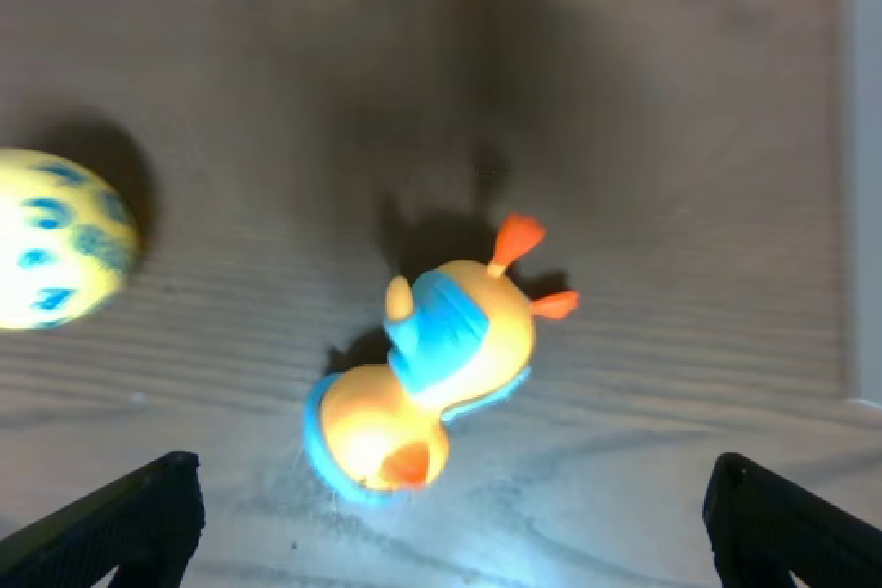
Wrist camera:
If I'm the end effector, what's the offset to the yellow ball from my fingertips? Reply in plain English.
Answer:
13.5 cm left, 1.9 cm up and 9.1 cm forward, gripper frame.
Along the line the hand is pointing, how far ahead of the fingertips does the orange-and-yellow duck toy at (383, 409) lie? Reply in plain English.
Answer:
8.0 cm.
What left-right shift would put the TCP in line with the orange-and-yellow duck toy? Reply in plain English.
Answer:
Just about 2.2 cm left.
